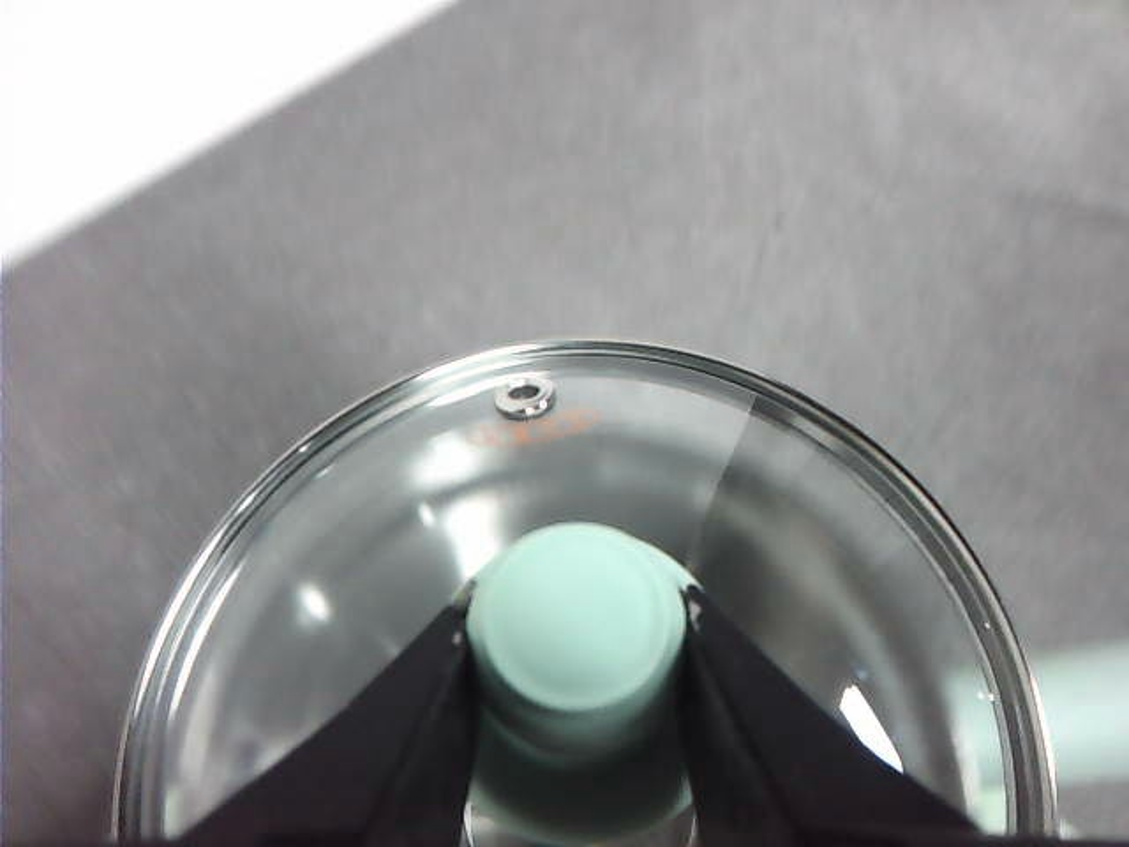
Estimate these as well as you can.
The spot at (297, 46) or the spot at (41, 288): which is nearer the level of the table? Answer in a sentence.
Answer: The one that's lower is the spot at (41, 288).
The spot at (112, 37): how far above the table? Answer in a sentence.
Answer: Measured up from the table, the spot at (112, 37) is at 75 mm.
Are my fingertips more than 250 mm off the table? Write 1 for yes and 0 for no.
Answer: 0.
